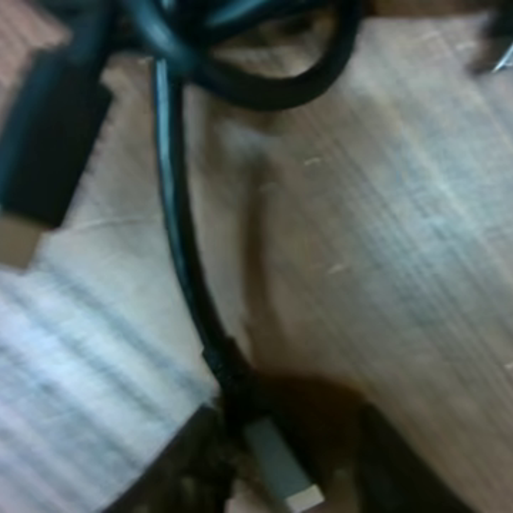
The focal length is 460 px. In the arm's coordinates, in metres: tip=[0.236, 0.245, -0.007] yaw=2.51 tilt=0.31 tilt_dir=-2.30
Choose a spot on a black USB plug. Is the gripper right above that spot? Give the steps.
Black USB plug: at (40, 154)
Where the gripper would land: (299, 417)
Gap right in the image ≈ -0.036 m
Gap up in the image ≈ 0.052 m
Image right, in the arm's axes = (cos(yaw), sin(yaw)) = (cos(2.51), sin(2.51)) = (-0.807, 0.590)
Image up, in the arm's axes = (-sin(yaw), cos(yaw)) = (-0.590, -0.807)
Move = gap right * image right + gap up * image up = -0.036 * (-0.807, 0.590) + 0.052 * (-0.590, -0.807) = (-0.002, -0.063) m
New position = tip + move = (0.236, 0.245) + (-0.002, -0.063) = (0.234, 0.182) m
Distance to move = sqrt((-0.002)^2 + (-0.063)^2) = 0.063 m
Lined up (within 0.02 m)? 0.063 >= 0.02, so no
